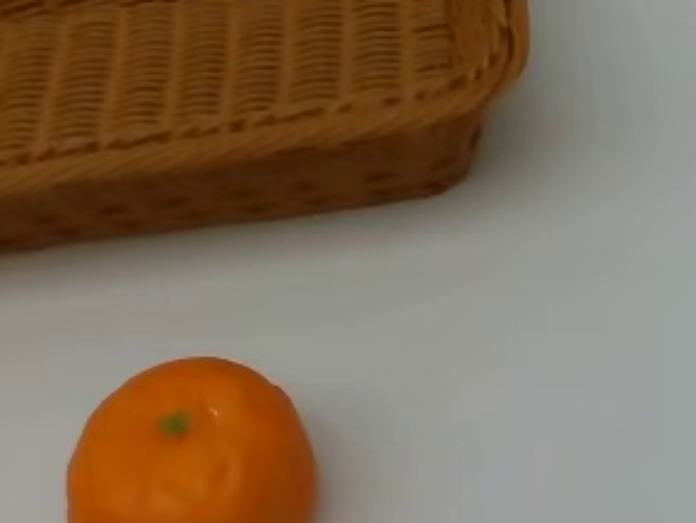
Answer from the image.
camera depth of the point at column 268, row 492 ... 419mm
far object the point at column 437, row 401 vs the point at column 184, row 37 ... the point at column 184, row 37
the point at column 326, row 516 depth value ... 462mm
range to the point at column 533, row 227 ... 533mm
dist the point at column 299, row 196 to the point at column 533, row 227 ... 89mm
